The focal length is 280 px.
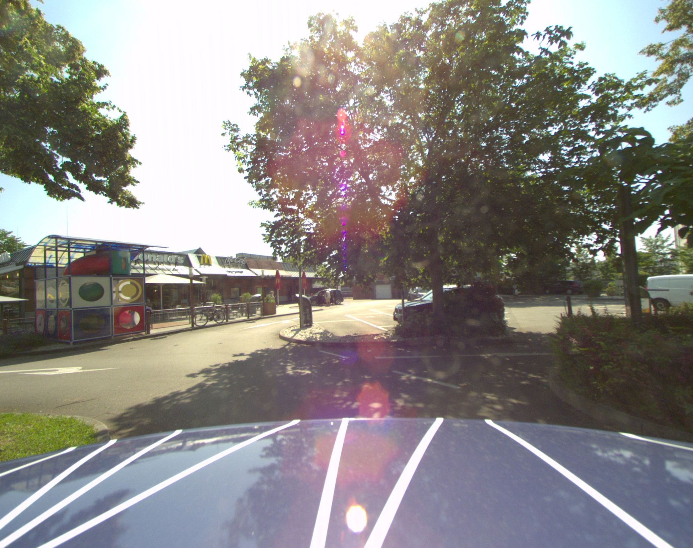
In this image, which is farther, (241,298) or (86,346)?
(241,298)

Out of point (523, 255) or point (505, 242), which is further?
point (505, 242)

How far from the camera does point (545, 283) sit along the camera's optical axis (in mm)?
34514

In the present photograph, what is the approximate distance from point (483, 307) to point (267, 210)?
8.14m

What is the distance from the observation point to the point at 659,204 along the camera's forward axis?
2.75 meters

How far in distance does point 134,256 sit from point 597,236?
725 inches

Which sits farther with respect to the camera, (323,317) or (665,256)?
(665,256)

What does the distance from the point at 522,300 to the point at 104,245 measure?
110 feet

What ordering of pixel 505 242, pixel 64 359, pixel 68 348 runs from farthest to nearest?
pixel 68 348 → pixel 64 359 → pixel 505 242

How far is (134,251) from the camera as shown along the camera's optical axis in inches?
468

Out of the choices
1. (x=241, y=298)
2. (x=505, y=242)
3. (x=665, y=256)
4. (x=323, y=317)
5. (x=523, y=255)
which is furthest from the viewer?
(x=665, y=256)

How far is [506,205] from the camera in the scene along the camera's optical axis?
7673 mm

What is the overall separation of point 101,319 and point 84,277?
1801mm

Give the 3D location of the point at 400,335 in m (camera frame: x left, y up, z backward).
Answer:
(-1.82, -2.04, -9.28)

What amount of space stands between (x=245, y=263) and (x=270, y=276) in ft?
9.77

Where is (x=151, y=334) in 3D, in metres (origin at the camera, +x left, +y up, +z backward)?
(8.82, -2.76, -12.58)

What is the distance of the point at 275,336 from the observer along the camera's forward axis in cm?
1156

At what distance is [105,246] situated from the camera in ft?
40.9

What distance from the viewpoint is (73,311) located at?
33.1 ft

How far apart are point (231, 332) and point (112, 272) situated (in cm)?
528

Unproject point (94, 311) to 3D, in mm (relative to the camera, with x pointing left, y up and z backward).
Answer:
(9597, -1411, -10574)

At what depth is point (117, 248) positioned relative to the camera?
12.9 meters

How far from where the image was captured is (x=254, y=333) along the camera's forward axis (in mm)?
12278
